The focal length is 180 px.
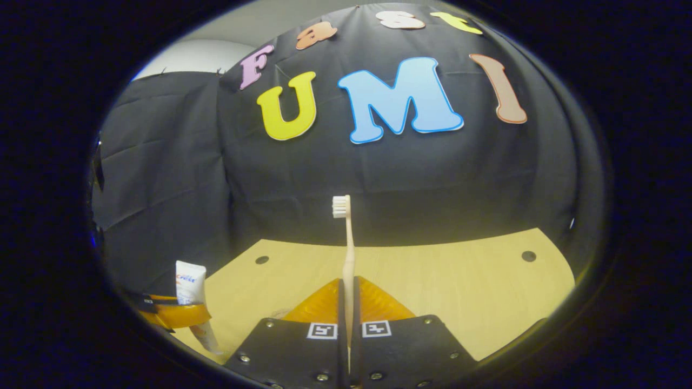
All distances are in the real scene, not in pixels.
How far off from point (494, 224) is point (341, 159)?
1.934 feet

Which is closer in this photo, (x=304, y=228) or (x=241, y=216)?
(x=304, y=228)

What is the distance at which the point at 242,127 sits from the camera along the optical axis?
27.72 inches

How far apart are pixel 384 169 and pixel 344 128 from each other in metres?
0.205

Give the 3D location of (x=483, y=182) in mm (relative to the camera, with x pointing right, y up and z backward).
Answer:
(411, 55, -401)

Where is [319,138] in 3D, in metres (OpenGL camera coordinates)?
(-0.099, 0.249, -0.583)

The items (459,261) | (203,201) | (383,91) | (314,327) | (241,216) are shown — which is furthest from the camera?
(241,216)

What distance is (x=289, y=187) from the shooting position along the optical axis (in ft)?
2.299

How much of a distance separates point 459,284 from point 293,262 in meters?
0.483

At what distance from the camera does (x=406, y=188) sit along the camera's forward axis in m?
0.519

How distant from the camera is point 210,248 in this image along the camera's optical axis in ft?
2.378

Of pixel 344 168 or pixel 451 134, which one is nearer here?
pixel 451 134

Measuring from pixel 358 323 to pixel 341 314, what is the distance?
0.015m

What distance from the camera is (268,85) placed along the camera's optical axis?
58.0 cm

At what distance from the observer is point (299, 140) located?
0.615m

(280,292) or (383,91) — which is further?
(383,91)

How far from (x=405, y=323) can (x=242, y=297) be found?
481 millimetres

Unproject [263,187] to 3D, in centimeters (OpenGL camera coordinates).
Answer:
(-39.8, 6.4, -76.1)

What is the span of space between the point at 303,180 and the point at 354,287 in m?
0.597

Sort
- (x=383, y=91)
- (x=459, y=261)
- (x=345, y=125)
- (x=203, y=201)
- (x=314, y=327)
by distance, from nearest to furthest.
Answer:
1. (x=314, y=327)
2. (x=459, y=261)
3. (x=383, y=91)
4. (x=345, y=125)
5. (x=203, y=201)

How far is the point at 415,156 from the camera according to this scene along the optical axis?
18.65 inches

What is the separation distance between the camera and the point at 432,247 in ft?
1.531

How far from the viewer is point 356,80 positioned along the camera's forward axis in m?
0.457
